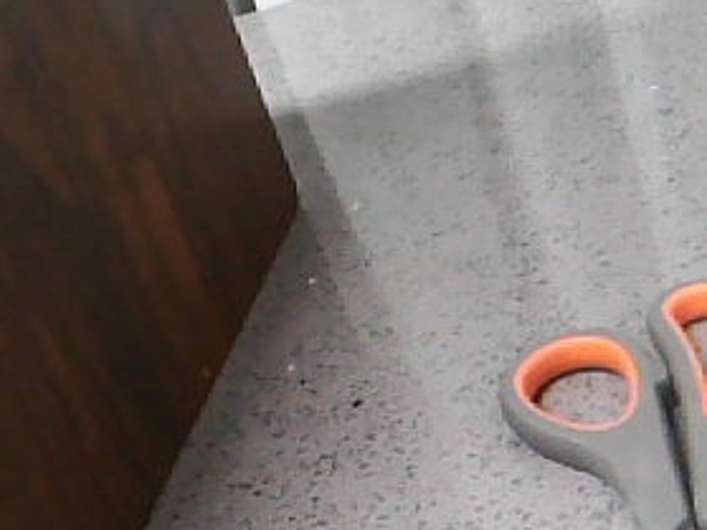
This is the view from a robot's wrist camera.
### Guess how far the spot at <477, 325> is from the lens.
0.387 m

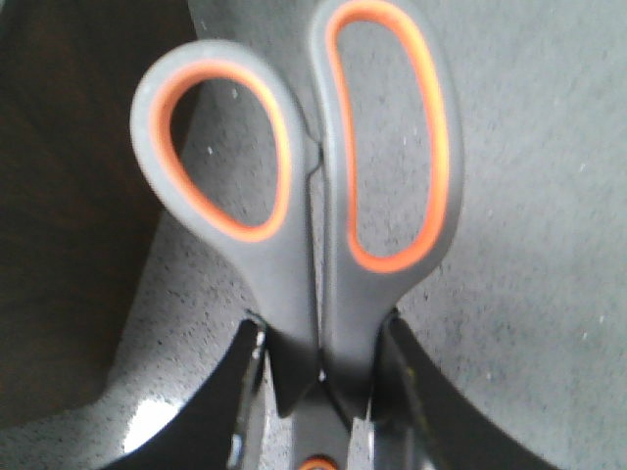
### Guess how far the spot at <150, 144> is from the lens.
0.109 m

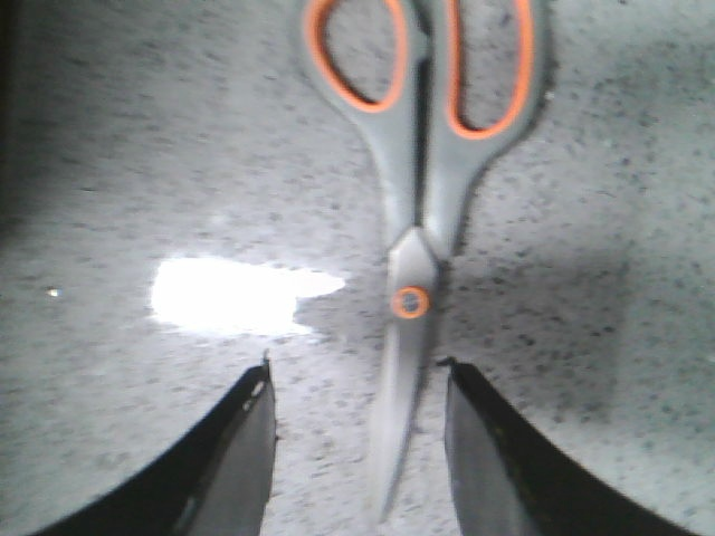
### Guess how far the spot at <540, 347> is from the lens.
0.183 m

